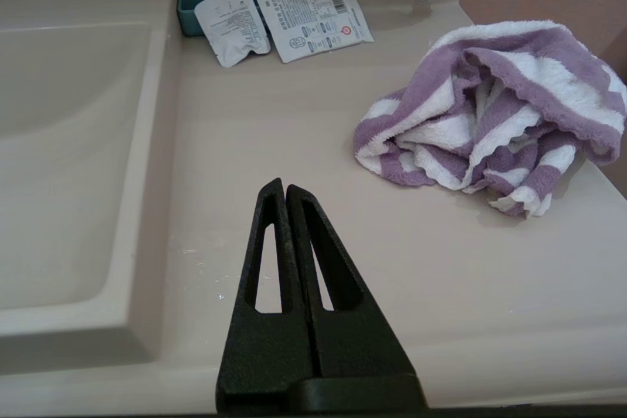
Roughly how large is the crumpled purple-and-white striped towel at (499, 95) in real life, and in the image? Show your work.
True size ≈ 13.2 cm
Edge pixels: (473, 192), (519, 21)
Size in the image = √((519 - 473)² + (192 - 21)²) = 177 px
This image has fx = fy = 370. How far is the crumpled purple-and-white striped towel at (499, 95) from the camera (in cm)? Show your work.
Depth = focal length · true size / size in the image = 370 · 13.2 / 177 = 27.6 cm
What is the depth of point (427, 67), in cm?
28.3
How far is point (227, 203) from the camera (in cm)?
29.9
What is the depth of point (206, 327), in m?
0.245
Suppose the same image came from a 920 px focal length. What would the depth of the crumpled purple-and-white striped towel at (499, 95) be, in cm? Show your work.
Depth = focal length · true size / size in the image = 920 · 13.2 / 177 = 68.6 cm
